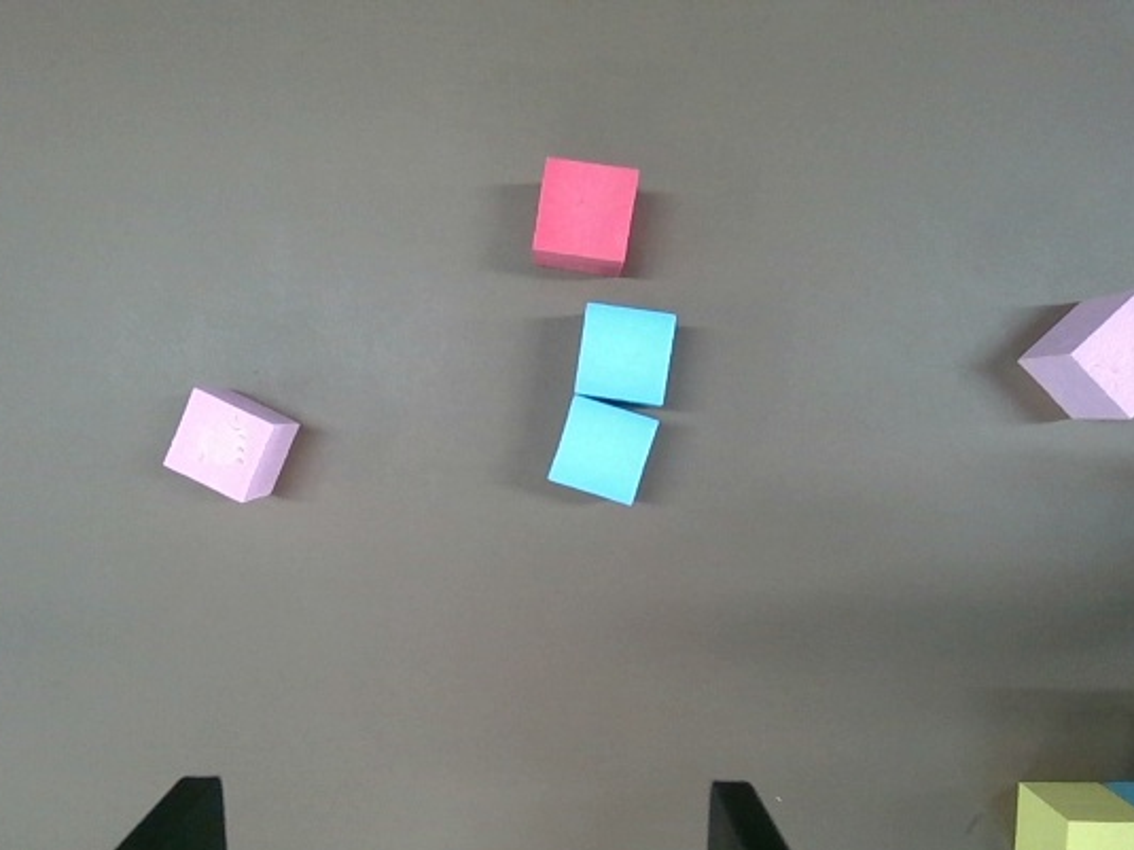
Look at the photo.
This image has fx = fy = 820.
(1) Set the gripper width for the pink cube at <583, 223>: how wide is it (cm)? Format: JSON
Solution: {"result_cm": 6.0}
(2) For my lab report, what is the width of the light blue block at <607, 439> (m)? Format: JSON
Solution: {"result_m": 0.058}
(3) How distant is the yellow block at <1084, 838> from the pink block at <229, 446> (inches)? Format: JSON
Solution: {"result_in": 25.8}
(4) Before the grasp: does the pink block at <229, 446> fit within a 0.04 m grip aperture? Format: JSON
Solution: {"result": false}
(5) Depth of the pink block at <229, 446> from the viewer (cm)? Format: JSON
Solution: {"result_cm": 56.9}
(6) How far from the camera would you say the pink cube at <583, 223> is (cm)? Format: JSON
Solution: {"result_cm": 53.6}
